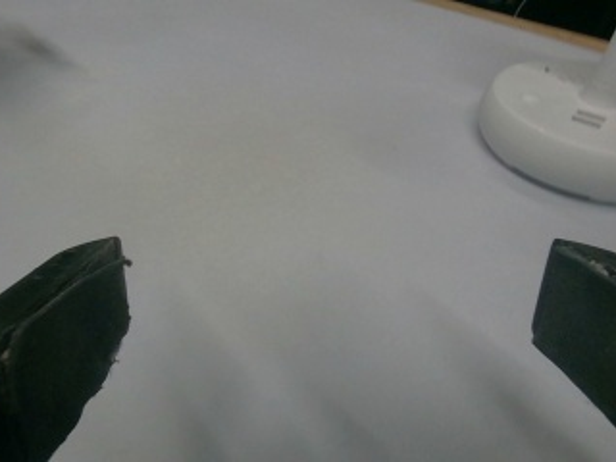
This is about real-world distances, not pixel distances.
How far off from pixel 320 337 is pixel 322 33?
1.007ft

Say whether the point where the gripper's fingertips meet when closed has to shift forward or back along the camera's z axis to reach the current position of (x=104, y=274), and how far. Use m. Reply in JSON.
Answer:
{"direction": "back", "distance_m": 0.036}

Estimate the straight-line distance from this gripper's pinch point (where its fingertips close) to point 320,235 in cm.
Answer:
8.1

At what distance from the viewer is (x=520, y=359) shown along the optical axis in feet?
0.51

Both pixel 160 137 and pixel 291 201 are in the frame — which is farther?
pixel 160 137

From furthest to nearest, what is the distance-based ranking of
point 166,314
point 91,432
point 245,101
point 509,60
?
point 509,60 → point 245,101 → point 166,314 → point 91,432

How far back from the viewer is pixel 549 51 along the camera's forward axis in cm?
37.0

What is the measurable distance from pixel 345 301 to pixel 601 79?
184mm

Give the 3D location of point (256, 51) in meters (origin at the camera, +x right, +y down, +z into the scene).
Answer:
(-0.042, -0.147, 0.339)

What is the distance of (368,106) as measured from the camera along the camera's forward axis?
283 millimetres

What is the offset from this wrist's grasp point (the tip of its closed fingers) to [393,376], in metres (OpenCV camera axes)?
(0.027, 0.044, 0.034)

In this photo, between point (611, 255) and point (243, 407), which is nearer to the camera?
point (611, 255)

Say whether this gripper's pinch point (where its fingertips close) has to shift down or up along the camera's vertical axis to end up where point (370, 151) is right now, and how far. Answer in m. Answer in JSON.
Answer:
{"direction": "up", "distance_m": 0.053}

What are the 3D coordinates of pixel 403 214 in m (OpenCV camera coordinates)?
(0.046, -0.008, 0.207)

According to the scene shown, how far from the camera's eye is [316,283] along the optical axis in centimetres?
17.3

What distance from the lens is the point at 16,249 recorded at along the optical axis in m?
0.17

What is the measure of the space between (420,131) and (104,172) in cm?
18.6

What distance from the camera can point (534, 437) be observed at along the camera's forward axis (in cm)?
13.5

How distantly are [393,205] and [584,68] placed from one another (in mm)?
166

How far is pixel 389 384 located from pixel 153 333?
87 mm

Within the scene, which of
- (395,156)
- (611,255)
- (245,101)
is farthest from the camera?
(245,101)

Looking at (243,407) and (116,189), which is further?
(116,189)

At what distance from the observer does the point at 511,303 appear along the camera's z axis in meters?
0.17

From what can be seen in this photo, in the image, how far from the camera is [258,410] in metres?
0.14

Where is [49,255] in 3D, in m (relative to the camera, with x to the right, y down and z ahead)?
(-0.112, 0.010, 0.174)

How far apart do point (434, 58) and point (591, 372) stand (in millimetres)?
319

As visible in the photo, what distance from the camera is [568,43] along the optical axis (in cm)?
39.6
